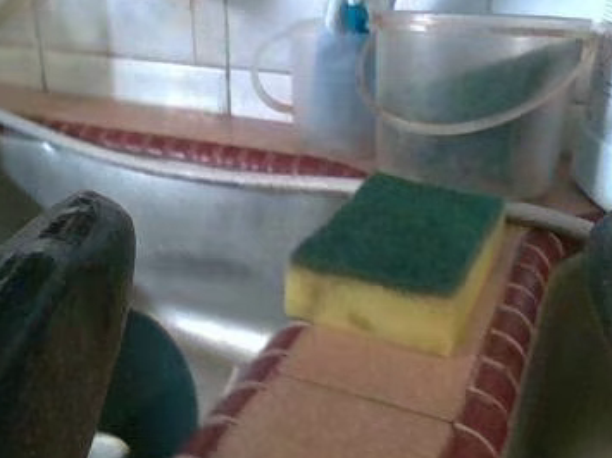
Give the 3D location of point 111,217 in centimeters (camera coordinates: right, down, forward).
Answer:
(-2.6, -0.2, 9.2)

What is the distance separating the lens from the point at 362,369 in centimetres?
24.5

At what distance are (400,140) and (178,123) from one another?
22.3cm

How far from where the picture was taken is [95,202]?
0.306 ft

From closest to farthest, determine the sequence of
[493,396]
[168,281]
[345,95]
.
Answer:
[493,396] → [345,95] → [168,281]

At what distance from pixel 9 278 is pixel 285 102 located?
0.451m

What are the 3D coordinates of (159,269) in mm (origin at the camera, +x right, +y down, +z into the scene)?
(-108, 29, 509)

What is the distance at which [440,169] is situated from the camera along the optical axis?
1.127 ft

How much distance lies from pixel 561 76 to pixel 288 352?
0.192 metres

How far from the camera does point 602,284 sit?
9.4 centimetres

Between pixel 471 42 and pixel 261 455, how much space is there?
22.0cm

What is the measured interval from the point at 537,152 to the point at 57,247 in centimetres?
30.5

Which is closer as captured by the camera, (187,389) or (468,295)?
(468,295)

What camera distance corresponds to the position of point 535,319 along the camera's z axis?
29.1 cm

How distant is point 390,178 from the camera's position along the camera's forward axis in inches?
13.21

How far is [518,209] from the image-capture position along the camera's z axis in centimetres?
34.1

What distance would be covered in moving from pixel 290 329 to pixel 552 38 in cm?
18.7

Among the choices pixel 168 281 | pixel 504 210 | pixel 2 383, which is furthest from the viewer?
pixel 168 281

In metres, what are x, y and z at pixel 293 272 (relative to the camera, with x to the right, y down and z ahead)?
(-0.005, 0.017, 0.274)

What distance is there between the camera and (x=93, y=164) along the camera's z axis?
49.3 centimetres

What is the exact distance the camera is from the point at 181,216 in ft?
1.567

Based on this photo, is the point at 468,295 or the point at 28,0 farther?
the point at 28,0
